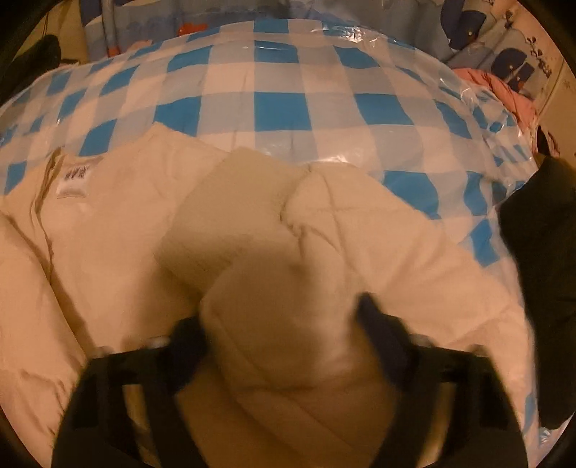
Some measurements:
- Depth ordering question: the spot at <284, 138> in front of the spot at <293, 373> relative to the camera?
a: No
b: Yes
- a: No
- From where this photo was taken, how far away is the spot at <230, 66>?
a: 206 mm
b: 350 mm
- a: 206 mm
- Which is farther from the spot the photo was taken from, the spot at <368, 68> or the spot at <307, 161>?
a: the spot at <307, 161>
b: the spot at <368, 68>
- b: the spot at <368, 68>
- Which sits closer to the camera, the spot at <255, 338> or the spot at <419, 119>, in this frame?
a: the spot at <419, 119>
b: the spot at <255, 338>
- b: the spot at <255, 338>
- What's the distance between the spot at <284, 138> and the spot at <419, 119>?
a: 96 mm
b: 352 mm
c: 184 mm
- c: 184 mm
